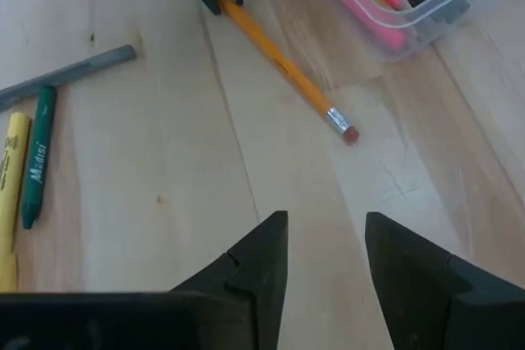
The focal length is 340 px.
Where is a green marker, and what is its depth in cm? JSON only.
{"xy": [41, 129], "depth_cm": 19.8}
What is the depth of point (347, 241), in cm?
16.2
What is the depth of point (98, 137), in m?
0.197
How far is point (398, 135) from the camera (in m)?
0.176
